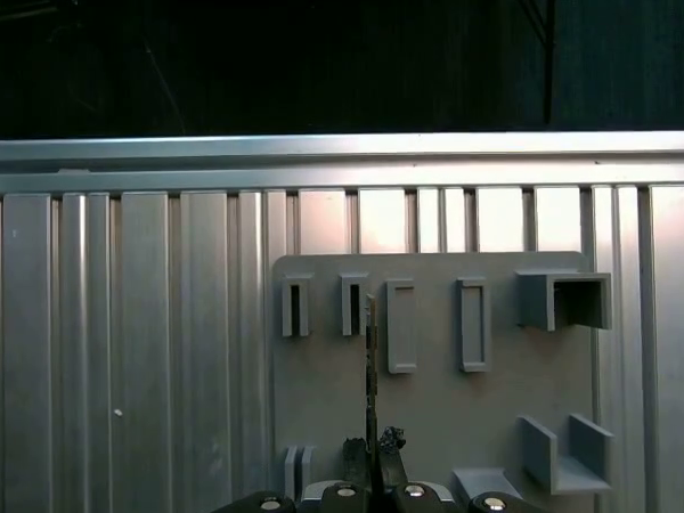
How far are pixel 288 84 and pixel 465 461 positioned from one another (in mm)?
1036

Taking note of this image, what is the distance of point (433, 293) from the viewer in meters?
0.29

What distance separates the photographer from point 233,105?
112.9 cm

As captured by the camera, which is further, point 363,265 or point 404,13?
point 404,13

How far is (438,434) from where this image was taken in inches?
11.42

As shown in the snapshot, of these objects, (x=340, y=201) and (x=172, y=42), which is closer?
(x=340, y=201)

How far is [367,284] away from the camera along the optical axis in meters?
0.28

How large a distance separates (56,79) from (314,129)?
652mm

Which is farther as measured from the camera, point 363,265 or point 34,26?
point 34,26

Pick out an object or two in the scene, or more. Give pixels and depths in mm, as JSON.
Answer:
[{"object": "grey holder plate", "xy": [433, 412], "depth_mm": 291}]

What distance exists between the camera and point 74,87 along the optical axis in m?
1.12

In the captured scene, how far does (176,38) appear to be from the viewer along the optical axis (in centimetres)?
113.4

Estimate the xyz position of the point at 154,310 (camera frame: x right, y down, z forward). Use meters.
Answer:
(-0.124, 0.036, 0.296)

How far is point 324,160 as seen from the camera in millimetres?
303

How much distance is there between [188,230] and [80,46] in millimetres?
1112

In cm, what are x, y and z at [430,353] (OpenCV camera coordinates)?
(5.7, 6.3, 29.1)

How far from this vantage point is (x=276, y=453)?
11.40 inches

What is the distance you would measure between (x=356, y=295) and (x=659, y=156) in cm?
22.8
